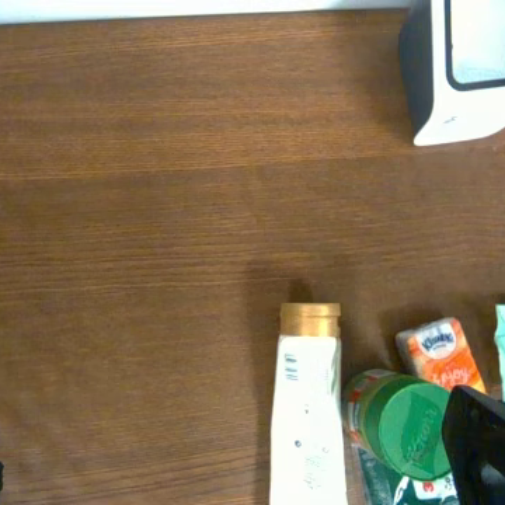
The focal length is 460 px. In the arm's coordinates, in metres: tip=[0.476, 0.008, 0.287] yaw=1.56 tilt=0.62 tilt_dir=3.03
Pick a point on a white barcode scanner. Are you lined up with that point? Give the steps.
White barcode scanner: at (467, 37)
Going straight down, the gripper lands at: (195, 348)
Gap right in the picture ≈ 0.210 m
Gap up in the picture ≈ 0.247 m
Picture right, in the arm's axes = (cos(yaw), sin(yaw)) = (cos(1.56), sin(1.56)) = (0.011, 1.000)
Picture up, in the arm's axes = (-sin(yaw), cos(yaw)) = (-1.000, 0.011)
Move = gap right × picture right + gap up × picture up = 0.210 × (0.011, 1.000) + 0.247 × (-1.000, 0.011) = (-0.245, 0.213) m
Goal = tip + move = (0.476, 0.008) + (-0.245, 0.213) = (0.231, 0.221) m
Distance to move = √((-0.245)² + 0.213²) = 0.325 m
Lined up (within 0.02 m)? 0.325 ≥ 0.02, so no
